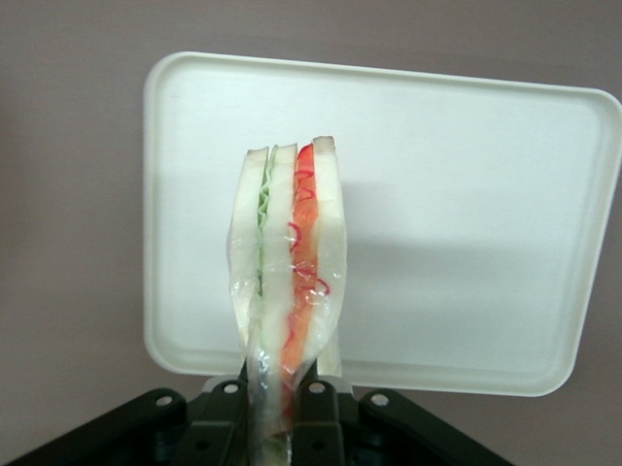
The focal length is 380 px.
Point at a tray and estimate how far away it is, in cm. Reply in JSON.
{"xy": [466, 194], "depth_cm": 31.4}
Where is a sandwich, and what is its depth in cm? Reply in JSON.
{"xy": [289, 273], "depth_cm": 15.9}
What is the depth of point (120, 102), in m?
0.301
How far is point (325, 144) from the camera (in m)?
0.190
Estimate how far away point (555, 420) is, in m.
0.354
